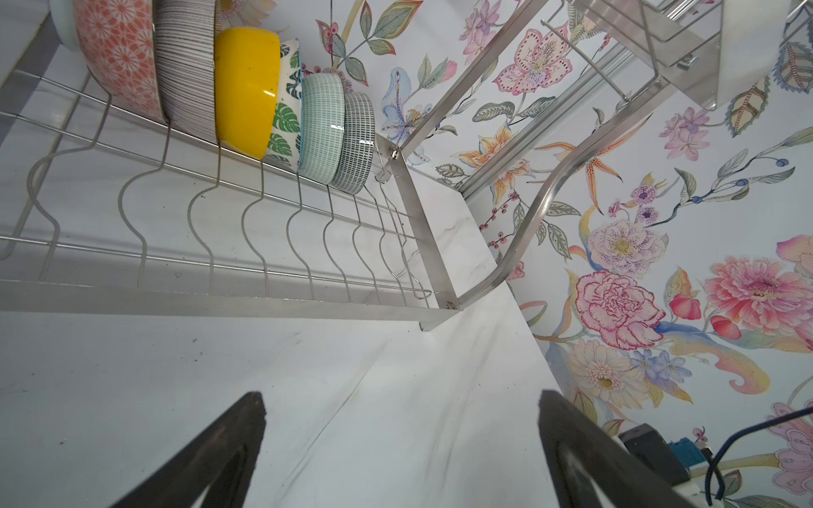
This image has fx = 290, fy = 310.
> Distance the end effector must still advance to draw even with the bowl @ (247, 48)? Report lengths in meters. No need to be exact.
Around 0.22 m to go.
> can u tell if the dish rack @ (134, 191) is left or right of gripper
left
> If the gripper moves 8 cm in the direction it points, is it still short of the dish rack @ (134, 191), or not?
yes
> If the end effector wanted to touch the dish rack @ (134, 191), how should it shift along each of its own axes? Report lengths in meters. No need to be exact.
Go 0.22 m left, 0.02 m up and 0.16 m forward.
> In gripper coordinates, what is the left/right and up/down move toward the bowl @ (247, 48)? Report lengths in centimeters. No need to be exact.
The alignment correction needed for the bowl @ (247, 48) in gripper coordinates is 13 cm left and 12 cm up.
